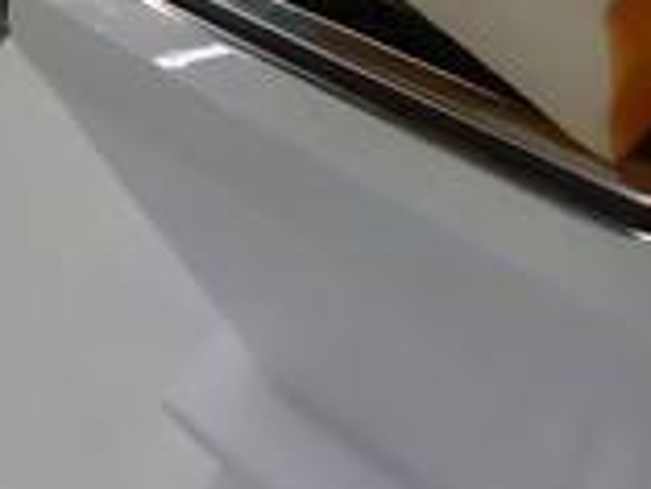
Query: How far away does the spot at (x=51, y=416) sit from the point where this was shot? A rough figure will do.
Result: Approximately 448 millimetres.
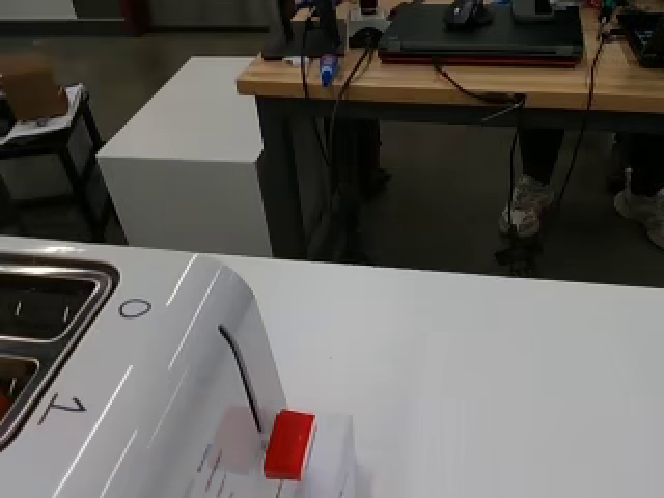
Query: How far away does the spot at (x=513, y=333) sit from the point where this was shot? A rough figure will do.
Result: Approximately 543 millimetres.
